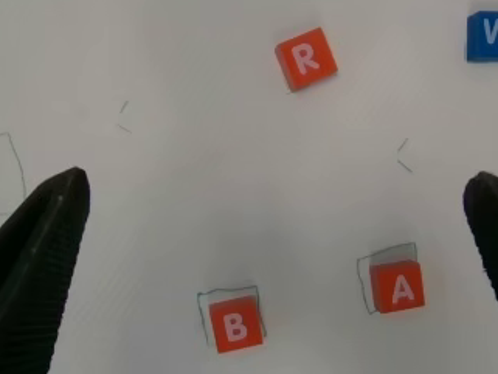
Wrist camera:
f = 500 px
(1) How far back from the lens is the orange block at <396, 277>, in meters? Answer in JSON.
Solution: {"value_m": 0.326}
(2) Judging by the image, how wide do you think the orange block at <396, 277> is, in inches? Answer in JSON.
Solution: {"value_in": 1.3}
